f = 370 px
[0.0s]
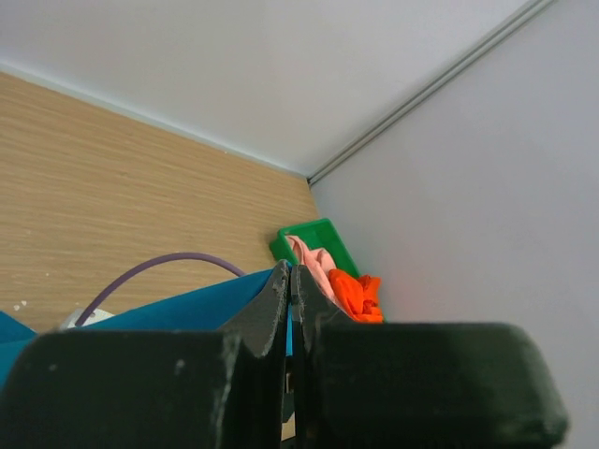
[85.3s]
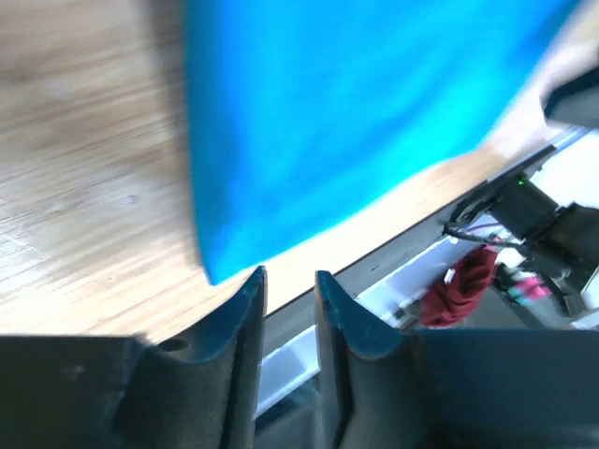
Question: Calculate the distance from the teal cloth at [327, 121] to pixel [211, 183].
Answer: Estimated: 0.050 meters.

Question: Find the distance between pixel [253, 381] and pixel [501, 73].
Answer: 0.209 meters or so.

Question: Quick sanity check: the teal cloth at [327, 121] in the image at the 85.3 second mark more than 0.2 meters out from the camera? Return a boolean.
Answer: False

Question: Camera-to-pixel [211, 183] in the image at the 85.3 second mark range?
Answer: Somewhere near 0.128 meters.

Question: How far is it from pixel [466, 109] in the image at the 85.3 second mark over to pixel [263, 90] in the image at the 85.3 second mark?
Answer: About 0.154 meters.

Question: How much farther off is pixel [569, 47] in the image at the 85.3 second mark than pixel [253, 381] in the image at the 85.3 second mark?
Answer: Looks like 0.149 meters.

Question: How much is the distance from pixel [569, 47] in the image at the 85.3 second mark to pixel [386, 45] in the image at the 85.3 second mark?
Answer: Close to 0.220 meters.

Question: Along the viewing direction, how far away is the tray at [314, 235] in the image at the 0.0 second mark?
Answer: It's about 1.081 meters away.

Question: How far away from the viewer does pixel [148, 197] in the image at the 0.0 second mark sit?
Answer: 0.735 meters or so.

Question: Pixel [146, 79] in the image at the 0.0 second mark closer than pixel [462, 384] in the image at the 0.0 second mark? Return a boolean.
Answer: False

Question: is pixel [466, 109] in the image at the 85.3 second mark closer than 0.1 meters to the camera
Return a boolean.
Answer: False

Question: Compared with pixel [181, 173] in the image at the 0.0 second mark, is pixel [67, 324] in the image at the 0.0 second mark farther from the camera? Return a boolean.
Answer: False

